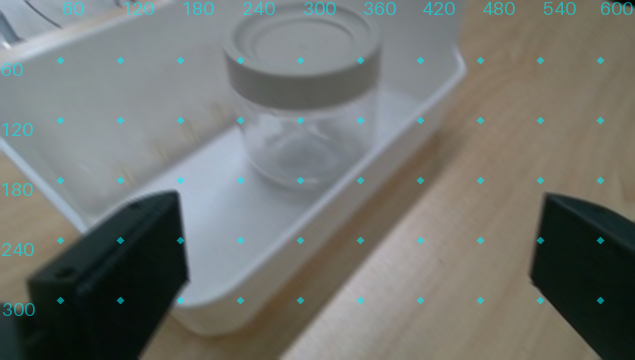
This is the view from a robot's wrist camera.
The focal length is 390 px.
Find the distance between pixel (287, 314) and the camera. 191 millimeters
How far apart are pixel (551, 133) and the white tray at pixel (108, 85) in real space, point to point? 288 millimeters
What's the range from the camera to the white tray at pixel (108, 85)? 216 millimeters
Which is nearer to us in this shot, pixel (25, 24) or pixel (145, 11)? pixel (145, 11)
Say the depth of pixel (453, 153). 262 millimeters
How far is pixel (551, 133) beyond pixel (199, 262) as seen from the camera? 58 millimeters
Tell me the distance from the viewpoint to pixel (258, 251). 216 millimeters
